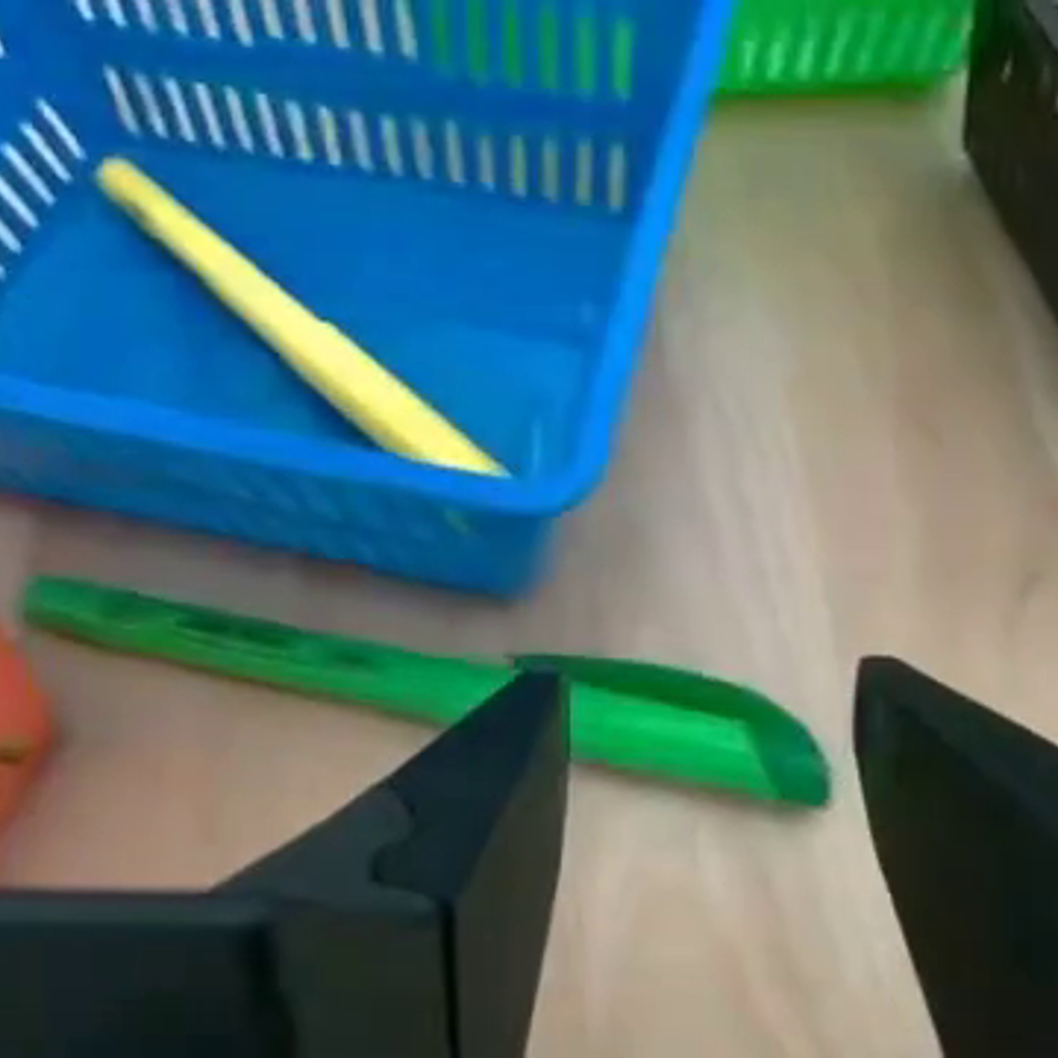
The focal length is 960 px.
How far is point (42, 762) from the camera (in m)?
0.161
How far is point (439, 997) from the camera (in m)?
0.057
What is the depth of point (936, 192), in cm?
21.9
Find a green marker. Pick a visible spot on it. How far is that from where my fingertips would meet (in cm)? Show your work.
Where the fingertips would meet: at (703, 697), depth ≈ 10.9 cm
Green marker: at (404, 683), depth ≈ 16.1 cm
Forward = object depth − fingertip depth = 16.1 − 10.9 = 5.2 cm
Right of the fingertips ≈ -4.5 cm
Down from the fingertips ≈ 0.6 cm
Distance = √(forward² + right² + down²) = √(5.2² + (-4.5)² + 0.6²) = 6.9 cm
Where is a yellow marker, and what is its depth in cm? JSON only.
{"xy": [295, 318], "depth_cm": 18.6}
